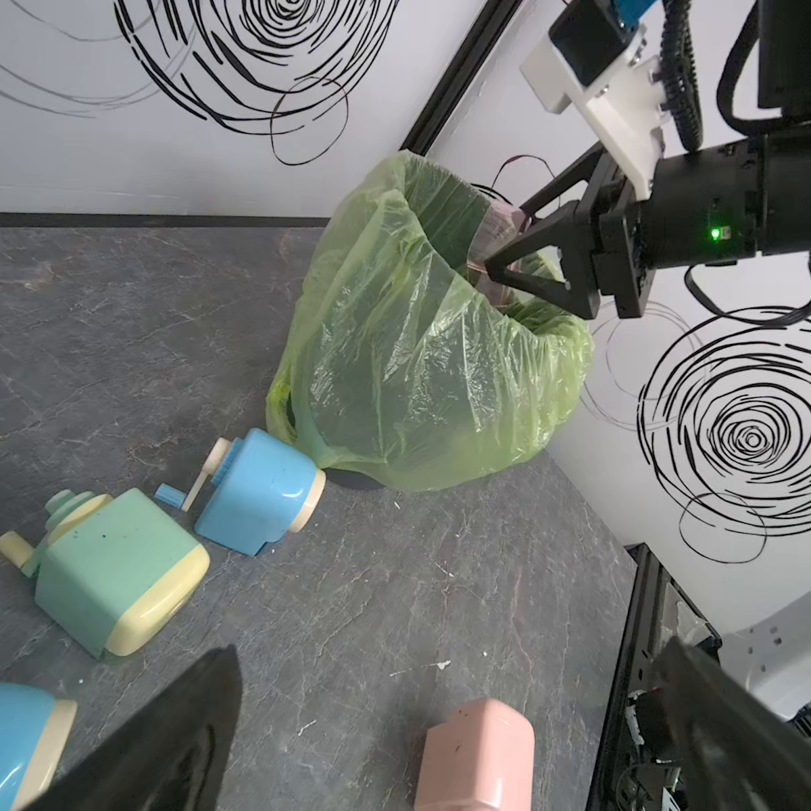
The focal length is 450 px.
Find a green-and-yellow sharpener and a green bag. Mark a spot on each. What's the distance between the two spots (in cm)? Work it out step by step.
Green-and-yellow sharpener: at (116, 564), depth ≈ 23.7 cm
Green bag: at (427, 386), depth ≈ 29.5 cm
Difference in the image plane ≈ 18.4 cm
Depth difference = 29.5 - 23.7 = 5.8 cm
Total distance = √(difference in the image plane² + depth difference²) = √(18.4² + 5.8²) = 19.3 cm
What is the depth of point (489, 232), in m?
0.369
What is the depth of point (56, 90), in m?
0.375
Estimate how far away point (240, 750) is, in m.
0.292
